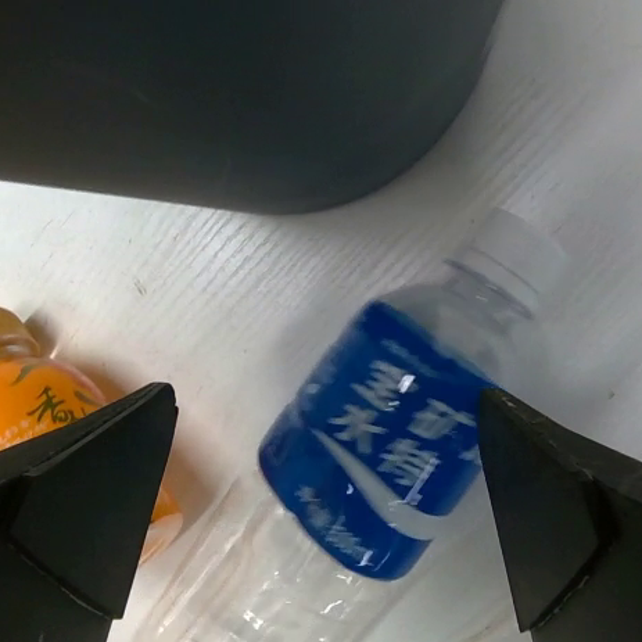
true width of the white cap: 3.3 cm
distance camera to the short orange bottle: 18.7 cm
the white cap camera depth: 20.0 cm
